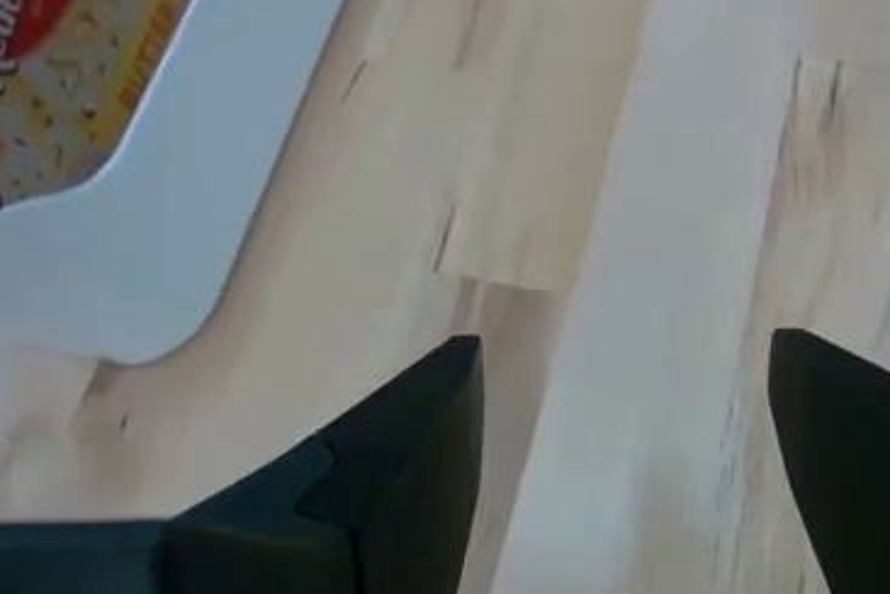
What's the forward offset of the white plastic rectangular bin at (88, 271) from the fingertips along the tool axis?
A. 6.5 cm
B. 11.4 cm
A. 6.5 cm
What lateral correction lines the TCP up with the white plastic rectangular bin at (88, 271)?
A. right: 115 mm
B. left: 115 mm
B. left: 115 mm
